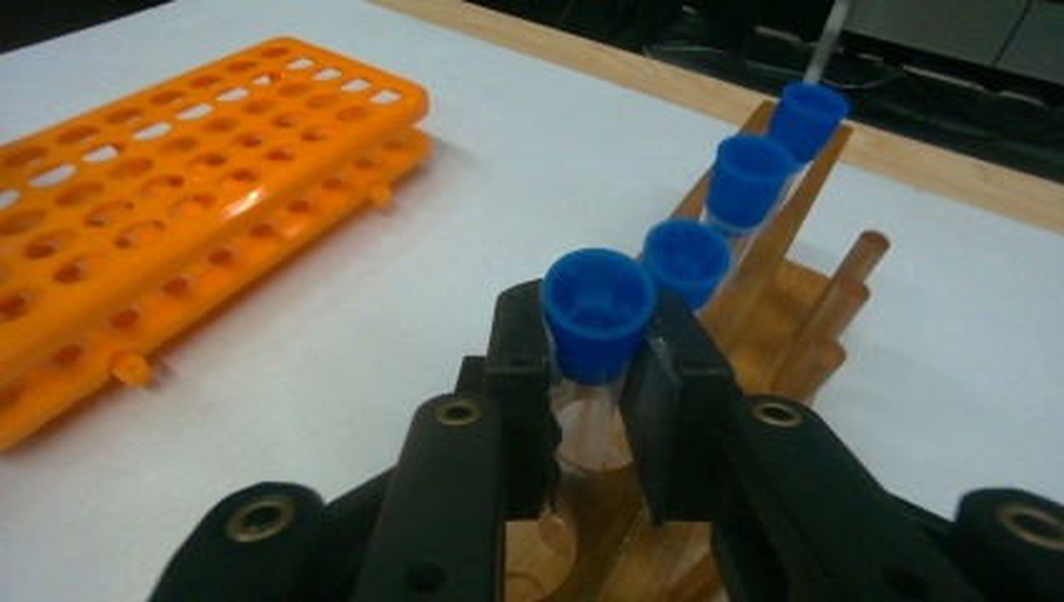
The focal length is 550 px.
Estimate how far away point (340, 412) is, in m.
0.21
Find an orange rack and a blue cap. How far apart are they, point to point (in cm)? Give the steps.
Orange rack: pixel (166, 194), depth ≈ 22.8 cm
Blue cap: pixel (601, 294), depth ≈ 9.3 cm
Gap in the image plane ≈ 17.1 cm
Depth gap = 22.8 - 9.3 = 13.5 cm
Distance = √(gap in the image plane² + depth gap²) = √(17.1² + 13.5²) = 21.8 cm
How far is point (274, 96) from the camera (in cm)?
28.3
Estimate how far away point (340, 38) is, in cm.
44.2
